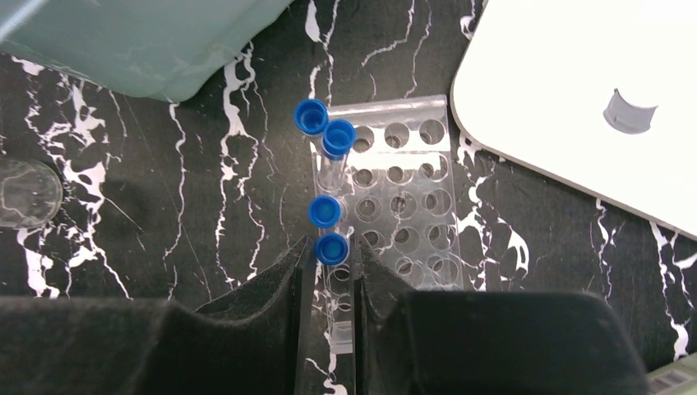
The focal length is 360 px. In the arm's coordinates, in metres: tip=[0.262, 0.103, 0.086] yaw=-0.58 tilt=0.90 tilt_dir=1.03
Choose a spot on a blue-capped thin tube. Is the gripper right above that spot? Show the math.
Blue-capped thin tube: pixel (339, 132)
Where the gripper would land: (330, 243)
Error right in the picture ≈ 0.005 m
Error up in the picture ≈ 0.044 m
Picture right, in the arm's axes = (cos(yaw), sin(yaw)) = (cos(-0.58), sin(-0.58)) = (0.836, -0.548)
Picture up, in the arm's axes = (-sin(yaw), cos(yaw)) = (0.548, 0.836)
Move = error right × picture right + error up × picture up = 0.005 × (0.836, -0.548) + 0.044 × (0.548, 0.836) = (0.028, 0.034) m
New position = tip + move = (0.262, 0.103) + (0.028, 0.034) = (0.290, 0.137) m
Length of the move = √(0.028² + 0.034²) = 0.044 m
Lined up (within 0.02 m)? 0.044 ≥ 0.02, so no
